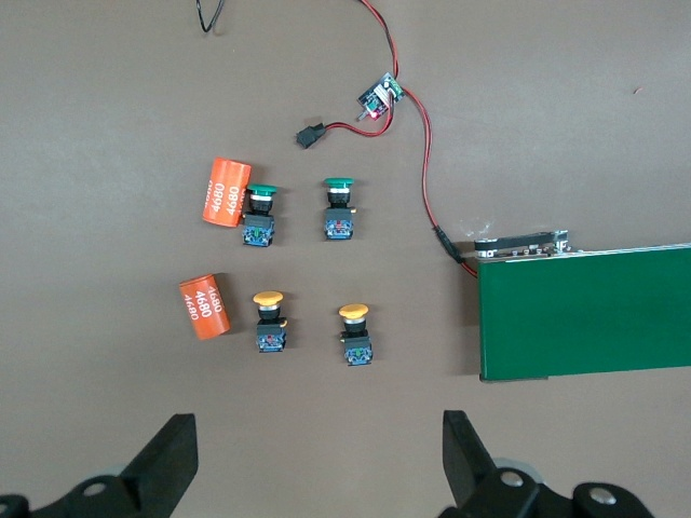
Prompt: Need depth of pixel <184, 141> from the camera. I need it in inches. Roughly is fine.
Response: 22 inches.

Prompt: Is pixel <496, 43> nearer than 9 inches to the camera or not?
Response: No.

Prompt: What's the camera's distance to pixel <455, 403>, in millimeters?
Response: 596 millimeters.

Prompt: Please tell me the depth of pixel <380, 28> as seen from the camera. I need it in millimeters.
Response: 520 millimeters.

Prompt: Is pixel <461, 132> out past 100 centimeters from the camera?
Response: No.

